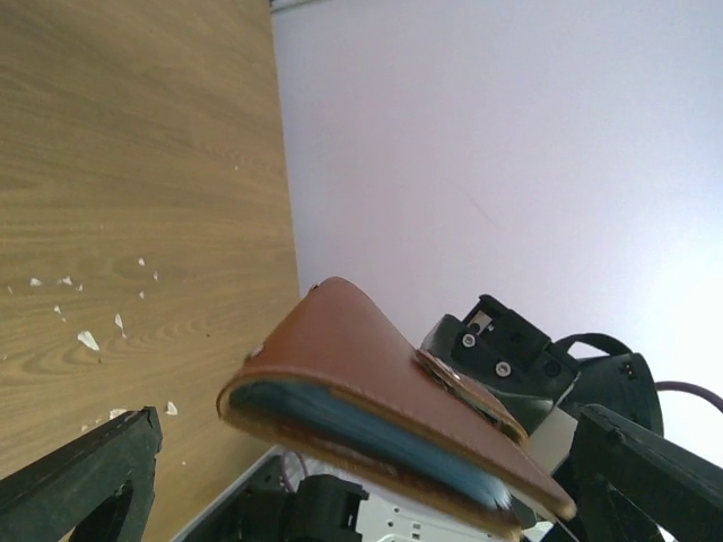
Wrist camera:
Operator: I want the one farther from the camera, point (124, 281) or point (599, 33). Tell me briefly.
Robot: Point (599, 33) is more distant.
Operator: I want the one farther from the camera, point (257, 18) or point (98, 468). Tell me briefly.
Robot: Point (257, 18) is more distant.
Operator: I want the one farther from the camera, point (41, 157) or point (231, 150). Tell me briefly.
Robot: Point (231, 150) is more distant.
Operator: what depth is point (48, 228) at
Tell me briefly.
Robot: I'd say 0.334 m.
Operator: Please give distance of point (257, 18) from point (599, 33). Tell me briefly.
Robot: Around 0.520 m.
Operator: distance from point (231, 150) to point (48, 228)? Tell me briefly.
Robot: Around 0.292 m.
